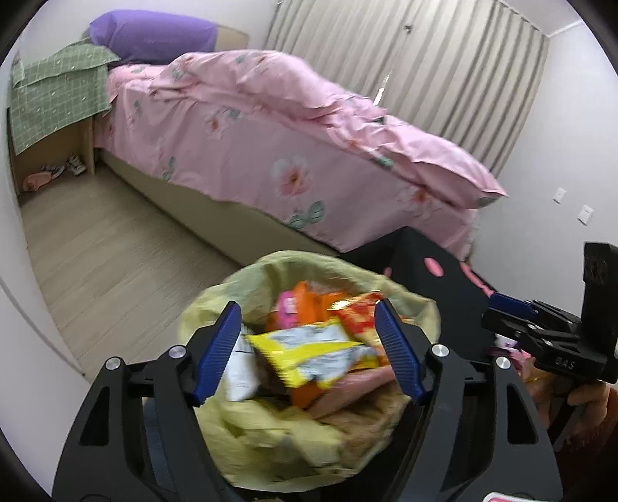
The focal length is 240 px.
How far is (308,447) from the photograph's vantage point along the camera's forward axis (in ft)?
0.428

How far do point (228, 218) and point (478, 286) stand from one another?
74.6 cm

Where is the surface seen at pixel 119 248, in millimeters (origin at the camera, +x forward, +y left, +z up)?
(740, 754, -7)

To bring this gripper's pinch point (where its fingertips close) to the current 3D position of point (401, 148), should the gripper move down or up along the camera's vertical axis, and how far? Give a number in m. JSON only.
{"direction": "up", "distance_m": 0.256}

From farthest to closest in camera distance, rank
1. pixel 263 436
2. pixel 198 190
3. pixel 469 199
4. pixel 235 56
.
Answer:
pixel 198 190 → pixel 235 56 → pixel 469 199 → pixel 263 436

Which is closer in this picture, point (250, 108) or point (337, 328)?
point (337, 328)

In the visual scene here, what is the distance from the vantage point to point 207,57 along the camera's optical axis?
52.9cm

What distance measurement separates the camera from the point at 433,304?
0.858 ft

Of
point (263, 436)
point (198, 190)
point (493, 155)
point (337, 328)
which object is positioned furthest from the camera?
point (493, 155)

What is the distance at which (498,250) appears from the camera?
4.241 ft

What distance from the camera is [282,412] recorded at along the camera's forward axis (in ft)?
0.534

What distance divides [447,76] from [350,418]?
246.7cm

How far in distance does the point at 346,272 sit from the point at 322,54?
2.468 metres

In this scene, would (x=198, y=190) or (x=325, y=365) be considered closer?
(x=325, y=365)

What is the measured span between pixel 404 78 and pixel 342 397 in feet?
7.875

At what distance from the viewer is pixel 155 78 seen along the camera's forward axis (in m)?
0.622

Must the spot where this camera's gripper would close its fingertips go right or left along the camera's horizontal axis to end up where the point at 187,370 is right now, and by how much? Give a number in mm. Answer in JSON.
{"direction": "left", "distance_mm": 42}

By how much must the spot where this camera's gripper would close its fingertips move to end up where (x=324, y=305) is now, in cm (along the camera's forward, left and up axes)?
(12.0, -2.0, -2.8)

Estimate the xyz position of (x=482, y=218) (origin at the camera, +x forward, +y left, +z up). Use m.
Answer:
(1.703, -1.597, 0.254)

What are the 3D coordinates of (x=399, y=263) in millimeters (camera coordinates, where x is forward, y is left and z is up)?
(400, -167, -29)

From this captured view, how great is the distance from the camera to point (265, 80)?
0.480 m

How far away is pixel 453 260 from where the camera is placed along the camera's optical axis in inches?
17.47

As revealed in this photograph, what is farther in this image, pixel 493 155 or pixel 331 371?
pixel 493 155

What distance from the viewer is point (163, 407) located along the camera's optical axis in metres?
0.047

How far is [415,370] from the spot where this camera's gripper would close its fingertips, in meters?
0.074

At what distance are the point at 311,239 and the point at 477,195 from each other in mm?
453

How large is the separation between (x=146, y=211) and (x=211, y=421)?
108.1cm
